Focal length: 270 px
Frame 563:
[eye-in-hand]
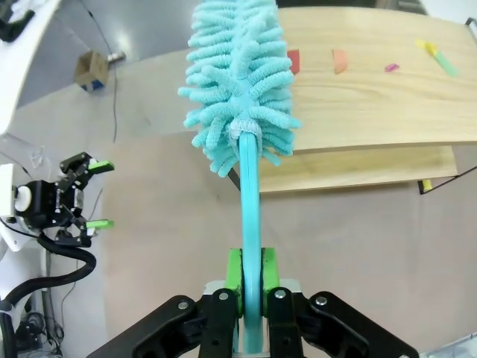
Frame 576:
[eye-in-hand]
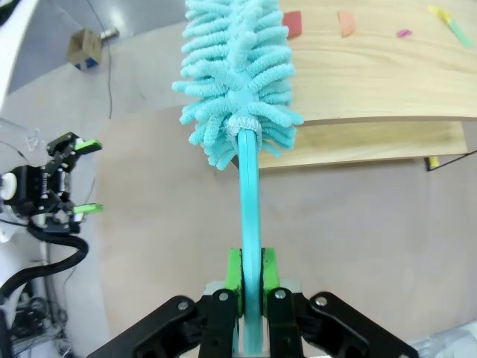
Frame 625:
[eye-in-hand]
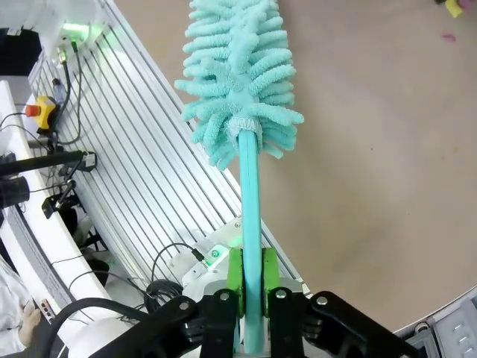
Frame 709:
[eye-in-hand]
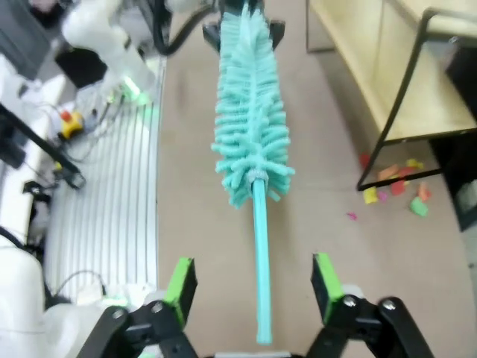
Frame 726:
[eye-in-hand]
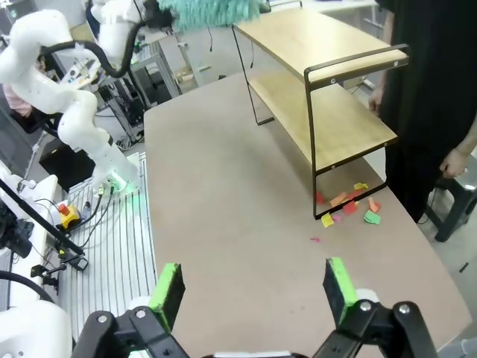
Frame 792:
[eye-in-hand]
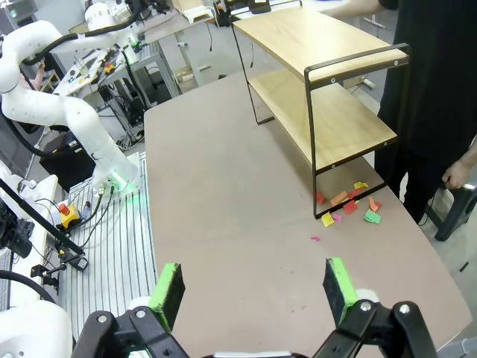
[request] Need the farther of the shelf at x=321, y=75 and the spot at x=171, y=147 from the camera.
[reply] That would be the spot at x=171, y=147.
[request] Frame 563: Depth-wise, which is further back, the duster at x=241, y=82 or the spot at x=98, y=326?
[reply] That's the spot at x=98, y=326.
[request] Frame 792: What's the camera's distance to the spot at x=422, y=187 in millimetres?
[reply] Looks like 619 millimetres.
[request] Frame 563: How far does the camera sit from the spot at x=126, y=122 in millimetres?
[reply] Looks like 1664 millimetres.
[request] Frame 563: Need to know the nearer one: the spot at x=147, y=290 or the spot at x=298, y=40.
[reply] Looks like the spot at x=298, y=40.
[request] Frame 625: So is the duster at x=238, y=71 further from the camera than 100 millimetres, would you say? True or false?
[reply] true
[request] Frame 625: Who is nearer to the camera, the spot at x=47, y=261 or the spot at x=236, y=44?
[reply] The spot at x=236, y=44 is nearer.
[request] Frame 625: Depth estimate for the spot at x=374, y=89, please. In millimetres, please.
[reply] The spot at x=374, y=89 sits about 283 millimetres away.
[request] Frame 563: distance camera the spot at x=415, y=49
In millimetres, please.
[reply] 227 millimetres.
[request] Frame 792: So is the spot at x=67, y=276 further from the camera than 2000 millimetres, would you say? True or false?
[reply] false
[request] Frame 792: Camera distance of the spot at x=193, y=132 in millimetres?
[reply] It's 961 millimetres away.
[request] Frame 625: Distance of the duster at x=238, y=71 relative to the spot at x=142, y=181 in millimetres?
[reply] 552 millimetres or so.
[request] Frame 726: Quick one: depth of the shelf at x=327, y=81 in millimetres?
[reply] 330 millimetres, roughly.
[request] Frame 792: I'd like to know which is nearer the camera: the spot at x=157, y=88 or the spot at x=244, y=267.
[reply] Pretty sure it's the spot at x=244, y=267.
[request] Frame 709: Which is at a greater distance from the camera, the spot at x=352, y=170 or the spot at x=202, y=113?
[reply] The spot at x=202, y=113, I'd say.
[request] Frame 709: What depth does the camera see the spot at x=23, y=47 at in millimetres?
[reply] 2158 millimetres.
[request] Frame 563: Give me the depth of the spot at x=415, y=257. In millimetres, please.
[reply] I'd estimate 460 millimetres.
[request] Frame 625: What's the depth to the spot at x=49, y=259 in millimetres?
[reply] Somewhere near 710 millimetres.
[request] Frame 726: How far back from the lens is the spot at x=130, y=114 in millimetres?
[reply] It's 2661 millimetres away.
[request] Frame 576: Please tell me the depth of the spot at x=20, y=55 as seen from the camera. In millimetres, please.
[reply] Its depth is about 1489 millimetres.
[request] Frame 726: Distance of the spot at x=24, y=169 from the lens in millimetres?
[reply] Roughly 3072 millimetres from the viewpoint.
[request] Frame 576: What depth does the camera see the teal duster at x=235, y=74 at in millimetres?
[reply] It's roughly 137 millimetres from the lens.
